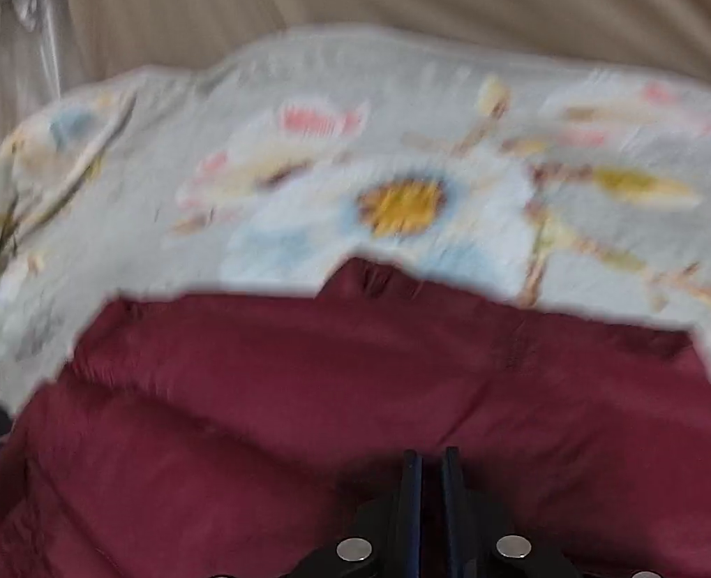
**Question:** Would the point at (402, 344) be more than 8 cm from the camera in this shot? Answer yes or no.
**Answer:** yes

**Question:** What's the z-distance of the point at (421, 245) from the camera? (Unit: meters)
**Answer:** 0.281 m, roughly.

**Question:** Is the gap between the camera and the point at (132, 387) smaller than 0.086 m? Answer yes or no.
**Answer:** no

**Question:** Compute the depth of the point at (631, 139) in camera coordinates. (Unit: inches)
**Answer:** Roughly 10.7 in from the viewpoint.

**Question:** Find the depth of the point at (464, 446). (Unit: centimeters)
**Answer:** It's 11.5 cm away.

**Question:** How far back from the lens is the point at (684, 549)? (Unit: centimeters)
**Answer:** Around 7.5 cm.

